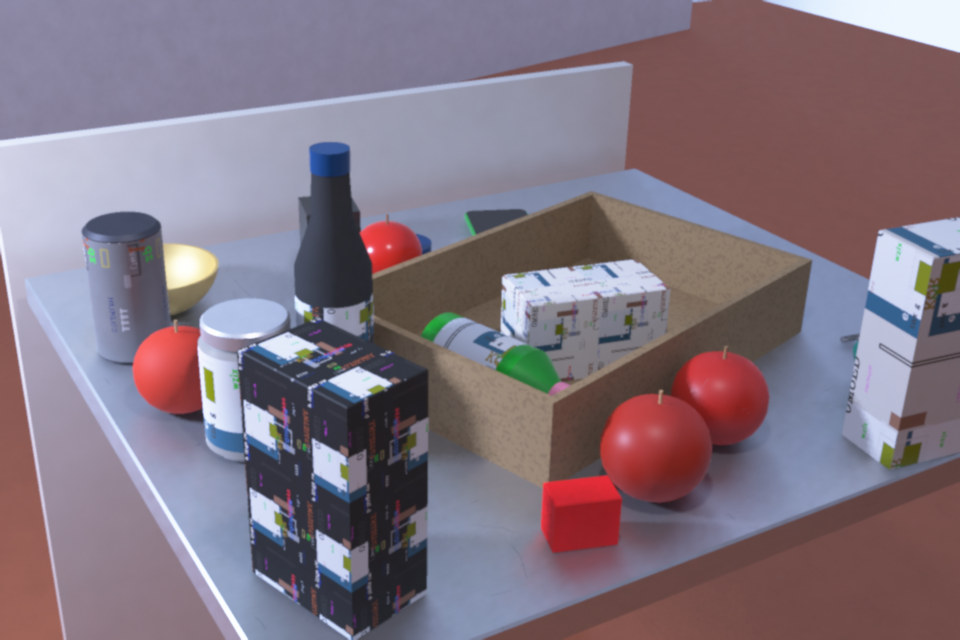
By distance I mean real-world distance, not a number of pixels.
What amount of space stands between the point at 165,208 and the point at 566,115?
1.727ft

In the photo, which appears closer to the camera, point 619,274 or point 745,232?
point 619,274

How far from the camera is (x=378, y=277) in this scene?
1057mm

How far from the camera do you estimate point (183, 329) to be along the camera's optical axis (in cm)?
97.0

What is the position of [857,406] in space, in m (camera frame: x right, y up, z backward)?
(0.300, -0.069, -0.954)

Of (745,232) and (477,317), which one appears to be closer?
(477,317)

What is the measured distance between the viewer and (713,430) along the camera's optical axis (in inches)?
36.55

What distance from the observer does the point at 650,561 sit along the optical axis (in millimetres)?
821

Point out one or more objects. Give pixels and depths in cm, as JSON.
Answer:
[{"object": "box", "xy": [585, 313], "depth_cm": 101.8}, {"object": "can", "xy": [125, 282], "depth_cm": 101.8}]

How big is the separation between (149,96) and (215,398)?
3.32m

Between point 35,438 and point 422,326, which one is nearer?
point 422,326

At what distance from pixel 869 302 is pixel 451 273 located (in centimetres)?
38.8

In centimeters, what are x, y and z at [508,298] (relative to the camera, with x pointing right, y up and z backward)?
(2.5, 1.9, -104.7)

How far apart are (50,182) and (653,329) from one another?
63.6 centimetres

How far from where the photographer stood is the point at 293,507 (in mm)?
738

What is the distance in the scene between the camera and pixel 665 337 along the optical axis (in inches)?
37.90

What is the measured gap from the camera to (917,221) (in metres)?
3.65

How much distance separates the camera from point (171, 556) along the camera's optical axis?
148.5 cm
